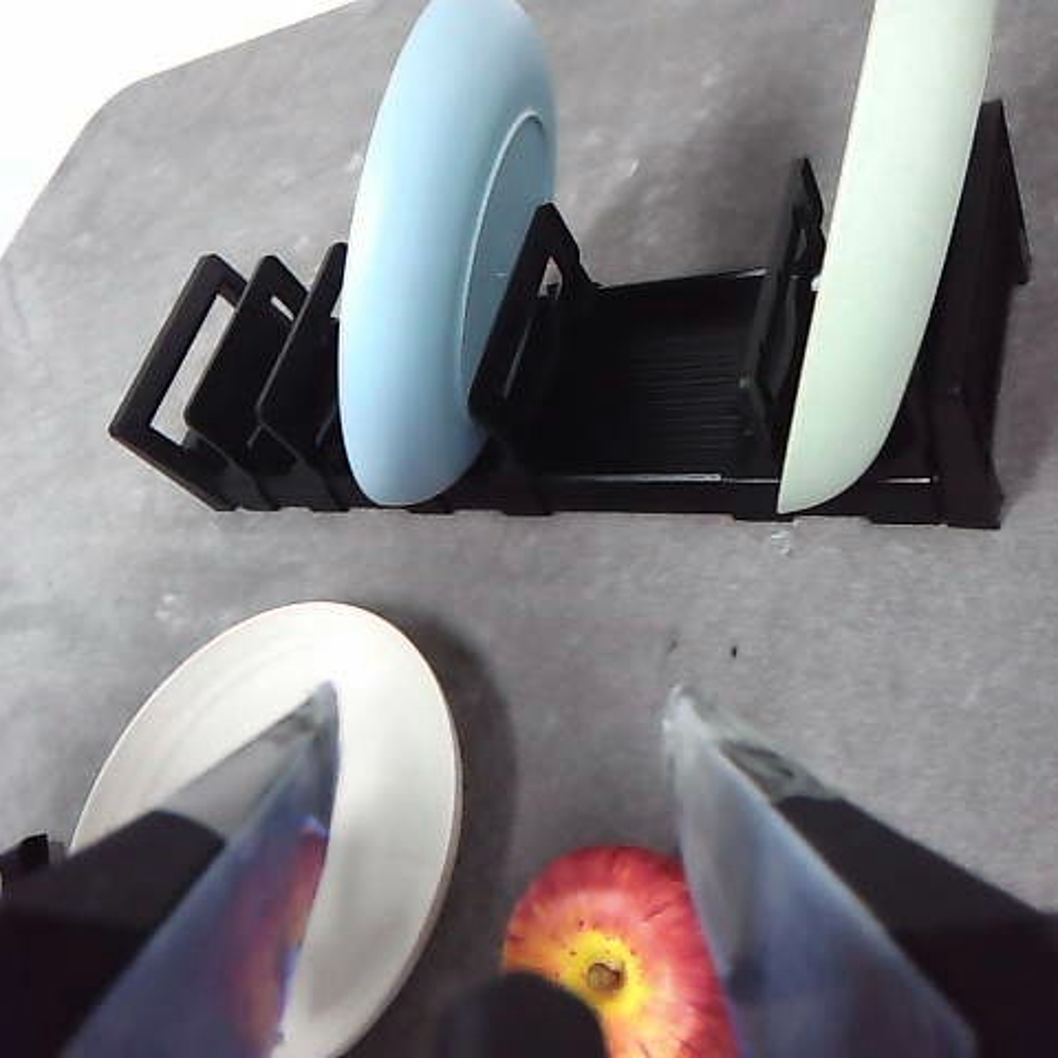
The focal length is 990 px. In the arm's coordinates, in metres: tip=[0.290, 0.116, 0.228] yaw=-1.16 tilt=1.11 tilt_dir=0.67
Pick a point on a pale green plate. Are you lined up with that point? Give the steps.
Pale green plate: at (887, 241)
Spot straight below the gripper: (840, 1043)
Gap right in the image ≈ 0.070 m
Gap up in the image ≈ 0.129 m
Image right, in the arm's axes = (cos(yaw), sin(yaw)) = (cos(-1.16), sin(-1.16)) = (0.399, -0.917)
Image up, in the arm's axes = (-sin(yaw), cos(yaw)) = (0.917, 0.399)
Move = gap right × image right + gap up × image up = 0.070 × (0.399, -0.917) + 0.129 × (0.917, 0.399) = (0.146, -0.013) m
New position = tip + move = (0.290, 0.116) + (0.146, -0.013) = (0.436, 0.103) m
Distance to move = √(0.146² + (-0.013)²) = 0.147 m
Lined up (within 0.02 m)? 0.147 ≥ 0.02, so no
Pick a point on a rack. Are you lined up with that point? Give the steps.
Rack: at (668, 422)
Spot straight below the gripper: (840, 1043)
Gap right in the image ≈ -0.018 m
Gap up in the image ≈ 0.236 m
Image right, in the arm's axes = (cos(yaw), sin(yaw)) = (cos(-1.16), sin(-1.16)) = (0.399, -0.917)
Image up, in the arm's axes = (-sin(yaw), cos(yaw)) = (0.917, 0.399)
Move = gap right × image right + gap up × image up = -0.018 × (0.399, -0.917) + 0.236 × (0.917, 0.399) = (0.209, 0.111) m
New position = tip + move = (0.290, 0.116) + (0.209, 0.111) = (0.499, 0.227) m
Distance to move = √(0.209² + 0.111²) = 0.237 m
Lined up (within 0.02 m)? 0.237 ≥ 0.02, so no
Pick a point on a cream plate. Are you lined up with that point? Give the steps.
Cream plate: at (380, 772)
Spot straight below the gripper: (840, 1043)
Gap right in the image ≈ -0.160 m
Gap up in the image ≈ 0.111 m
Image right, in the arm's axes = (cos(yaw), sin(yaw)) = (cos(-1.16), sin(-1.16)) = (0.399, -0.917)
Image up, in the arm's axes = (-sin(yaw), cos(yaw)) = (0.917, 0.399)
Move = gap right × image right + gap up × image up = -0.160 × (0.399, -0.917) + 0.111 × (0.917, 0.399) = (0.038, 0.191) m
New position = tip + move = (0.290, 0.116) + (0.038, 0.191) = (0.328, 0.307) m
Distance to move = √(0.038² + 0.191²) = 0.195 m
Lined up (within 0.02 m)? 0.195 ≥ 0.02, so no
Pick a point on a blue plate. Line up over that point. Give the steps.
Blue plate: at (439, 241)
Spot straight below the gripper: (840, 1043)
Gap right in the image ≈ -0.047 m
Gap up in the image ≈ 0.199 m
Image right, in the arm's axes = (cos(yaw), sin(yaw)) = (cos(-1.16), sin(-1.16)) = (0.399, -0.917)
Image up, in the arm's axes = (-sin(yaw), cos(yaw)) = (0.917, 0.399)
Move = gap right × image right + gap up × image up = -0.047 × (0.399, -0.917) + 0.199 × (0.917, 0.399) = (0.164, 0.123) m
New position = tip + move = (0.290, 0.116) + (0.164, 0.123) = (0.454, 0.239) m
Distance to move = √(0.164² + 0.123²) = 0.205 m
Lined up to begin with (within 0.02 m)? 0.205 ≥ 0.02, so no
